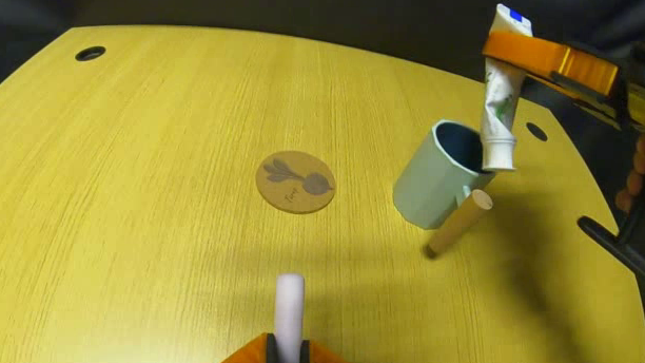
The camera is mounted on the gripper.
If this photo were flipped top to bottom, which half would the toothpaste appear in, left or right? right
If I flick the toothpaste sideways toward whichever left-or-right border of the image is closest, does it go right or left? right
